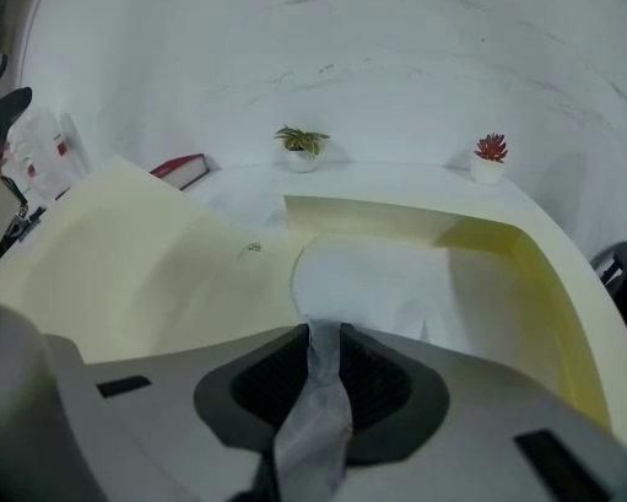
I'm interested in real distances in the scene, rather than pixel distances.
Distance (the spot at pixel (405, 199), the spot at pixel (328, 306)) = 7 in
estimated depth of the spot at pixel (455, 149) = 10 in
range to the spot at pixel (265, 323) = 5 in
